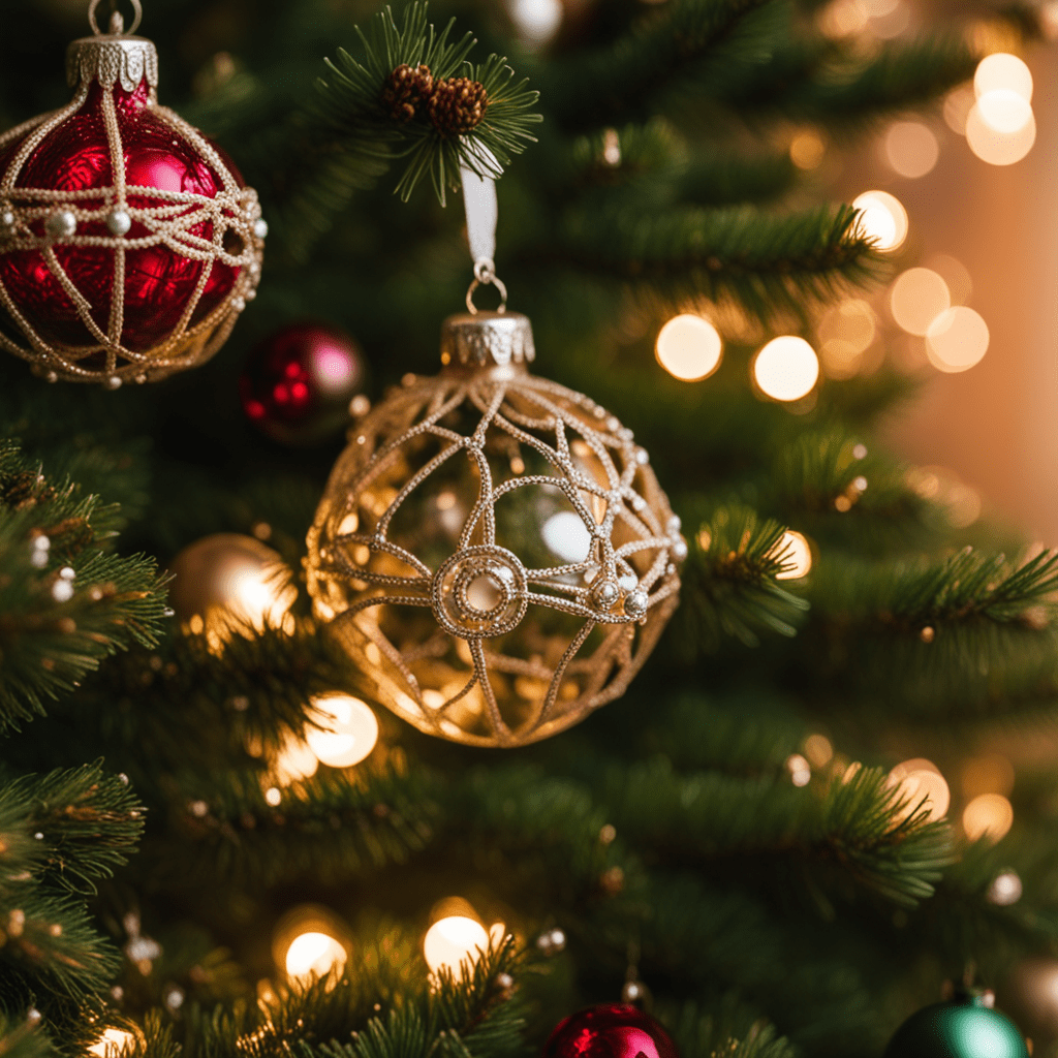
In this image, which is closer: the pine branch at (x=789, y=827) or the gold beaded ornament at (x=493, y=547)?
The gold beaded ornament
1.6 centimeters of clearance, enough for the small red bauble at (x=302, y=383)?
No
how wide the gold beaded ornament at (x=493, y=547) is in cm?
8.3 centimeters
